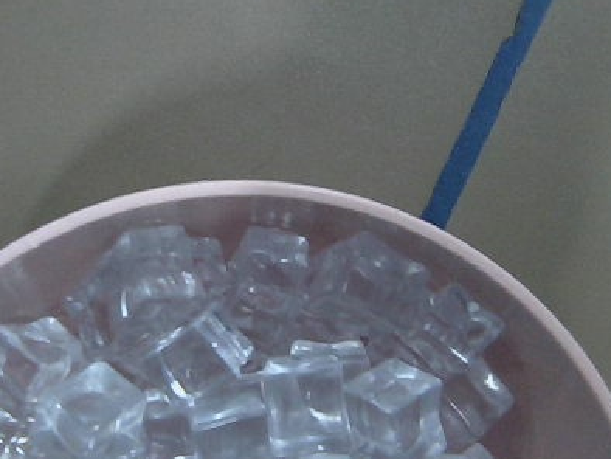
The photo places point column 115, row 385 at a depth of 21.1 centimetres.
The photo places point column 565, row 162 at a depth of 27.1 centimetres.
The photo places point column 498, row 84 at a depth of 26.6 centimetres.
